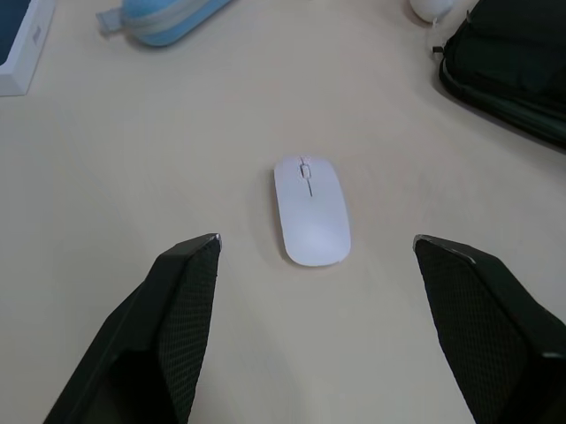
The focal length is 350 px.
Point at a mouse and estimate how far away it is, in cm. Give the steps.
Location: (309, 212)
Endpoints: (279, 216), (345, 204)
Size in pixels = sqrt((345 - 279)^2 + (216 - 204)^2) = 67 px
Actual size: about 5.6 cm
Depth = focal length * actual size / size in pixels = 350 * 5.6 / 67 = 29.3 cm
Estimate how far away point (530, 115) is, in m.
0.349
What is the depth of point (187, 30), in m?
0.423
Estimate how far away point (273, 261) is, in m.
0.261
